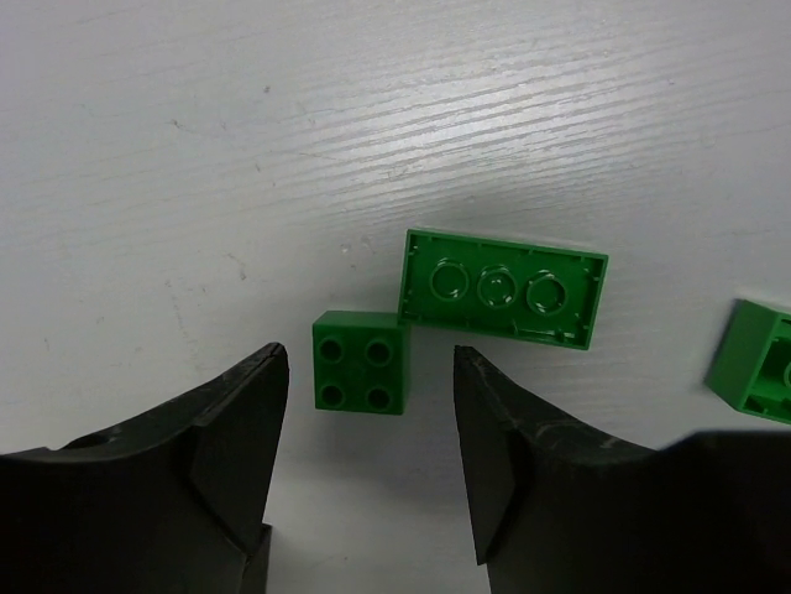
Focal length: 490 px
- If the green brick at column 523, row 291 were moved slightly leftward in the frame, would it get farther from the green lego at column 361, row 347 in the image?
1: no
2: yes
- 1
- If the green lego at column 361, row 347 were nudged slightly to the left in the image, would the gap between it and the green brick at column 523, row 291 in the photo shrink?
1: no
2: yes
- 1
